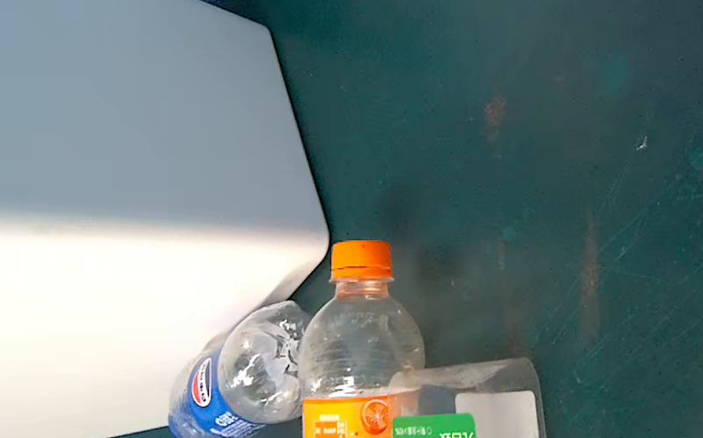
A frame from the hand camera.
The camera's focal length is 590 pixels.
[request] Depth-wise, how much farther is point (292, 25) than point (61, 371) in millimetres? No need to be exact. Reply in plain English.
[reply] By about 61 millimeters.
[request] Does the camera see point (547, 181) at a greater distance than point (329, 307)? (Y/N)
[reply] N.
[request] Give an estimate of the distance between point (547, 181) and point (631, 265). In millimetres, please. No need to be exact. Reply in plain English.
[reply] Straight line: 56 millimeters.
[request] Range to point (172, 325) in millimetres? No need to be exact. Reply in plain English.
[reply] Looks like 399 millimeters.
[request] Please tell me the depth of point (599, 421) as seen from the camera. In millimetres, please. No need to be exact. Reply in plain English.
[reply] Roughly 225 millimeters.
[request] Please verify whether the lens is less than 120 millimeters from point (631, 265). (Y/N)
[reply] N.
